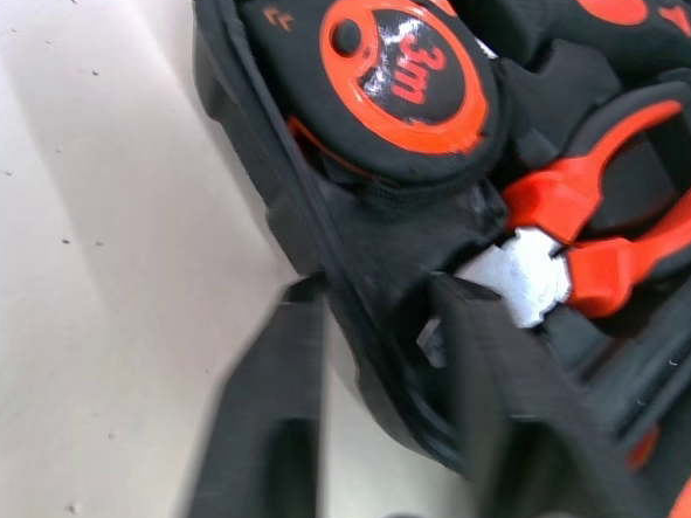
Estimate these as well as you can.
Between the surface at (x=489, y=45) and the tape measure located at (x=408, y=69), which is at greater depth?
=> The surface at (x=489, y=45).
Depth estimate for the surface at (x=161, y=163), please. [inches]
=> 4.5 inches.
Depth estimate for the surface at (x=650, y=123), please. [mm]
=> 129 millimetres.
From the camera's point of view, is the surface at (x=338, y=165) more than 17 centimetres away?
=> No.
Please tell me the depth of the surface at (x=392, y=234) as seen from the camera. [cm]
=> 10.1 centimetres.
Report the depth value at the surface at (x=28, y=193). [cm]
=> 10.0 centimetres.
